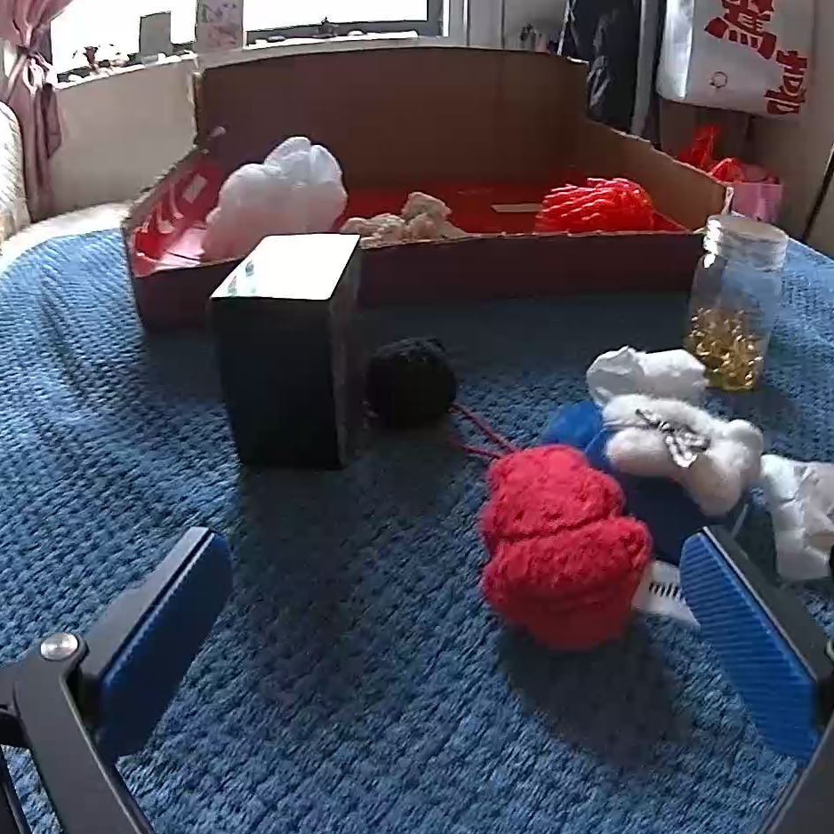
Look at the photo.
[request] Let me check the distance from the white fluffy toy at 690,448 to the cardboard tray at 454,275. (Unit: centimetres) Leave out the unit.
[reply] 16.6
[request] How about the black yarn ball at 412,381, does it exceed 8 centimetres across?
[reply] no
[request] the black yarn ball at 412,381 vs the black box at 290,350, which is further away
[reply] black yarn ball
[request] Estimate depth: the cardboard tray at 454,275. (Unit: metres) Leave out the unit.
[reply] 0.288
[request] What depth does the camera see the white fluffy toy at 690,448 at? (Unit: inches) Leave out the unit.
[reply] 6.4
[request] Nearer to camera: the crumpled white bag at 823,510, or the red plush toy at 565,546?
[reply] red plush toy
